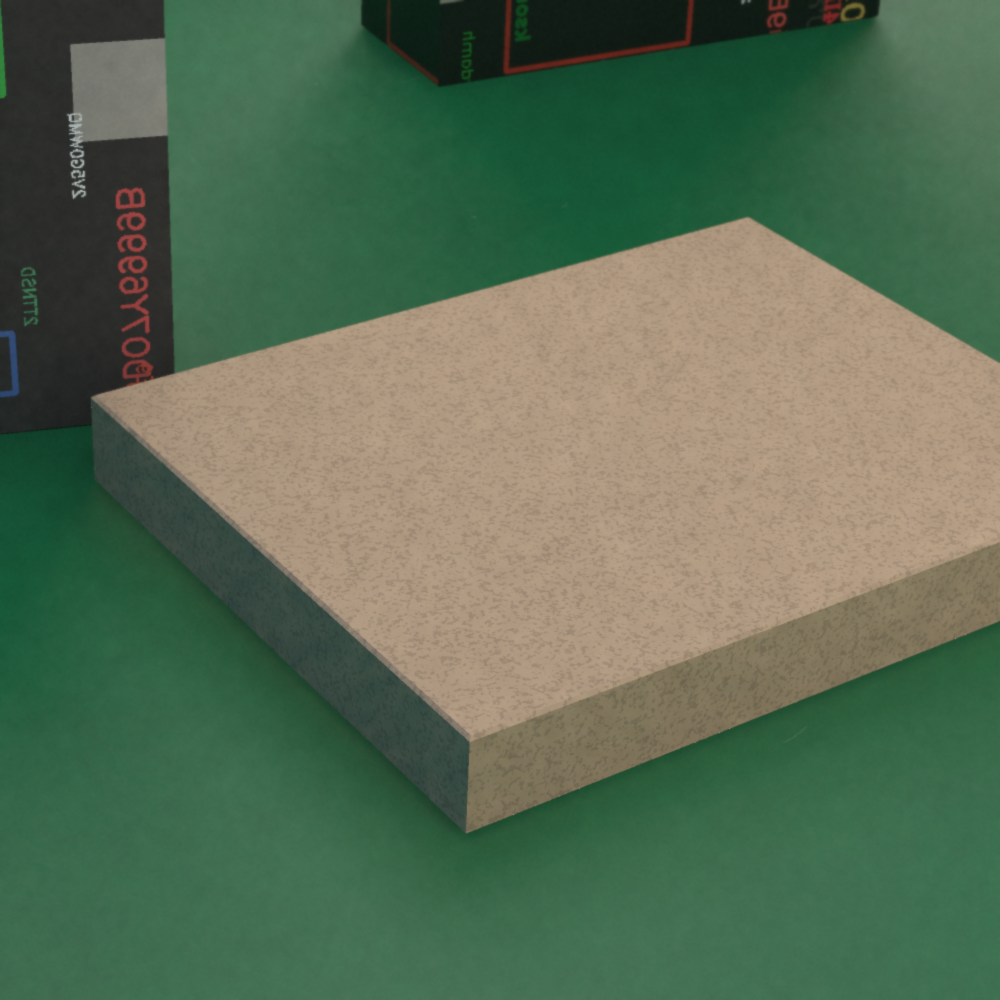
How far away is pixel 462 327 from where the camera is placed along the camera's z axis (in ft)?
2.110

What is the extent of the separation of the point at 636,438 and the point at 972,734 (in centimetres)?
10.7

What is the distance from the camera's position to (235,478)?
57.7 centimetres

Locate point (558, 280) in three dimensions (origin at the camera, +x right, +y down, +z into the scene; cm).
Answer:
(1.5, -5.6, 66.8)

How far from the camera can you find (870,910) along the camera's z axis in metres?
0.495

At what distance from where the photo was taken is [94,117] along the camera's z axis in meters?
0.601

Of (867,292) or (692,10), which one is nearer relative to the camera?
(867,292)

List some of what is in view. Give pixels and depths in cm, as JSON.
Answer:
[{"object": "box", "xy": [583, 506], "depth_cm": 57.2}]

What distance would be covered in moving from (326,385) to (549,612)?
0.351ft

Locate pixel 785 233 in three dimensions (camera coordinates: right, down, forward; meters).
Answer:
(0.083, -0.077, 0.753)

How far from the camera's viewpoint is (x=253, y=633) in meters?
0.567

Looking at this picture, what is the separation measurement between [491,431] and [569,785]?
0.108 meters

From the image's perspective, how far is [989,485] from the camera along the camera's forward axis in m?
0.587

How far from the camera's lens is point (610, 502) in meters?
0.574

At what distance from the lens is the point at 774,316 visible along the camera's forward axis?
65.5 cm

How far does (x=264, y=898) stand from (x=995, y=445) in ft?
0.699

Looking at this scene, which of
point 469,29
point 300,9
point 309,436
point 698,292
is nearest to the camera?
point 309,436

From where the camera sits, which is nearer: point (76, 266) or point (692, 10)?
point (76, 266)
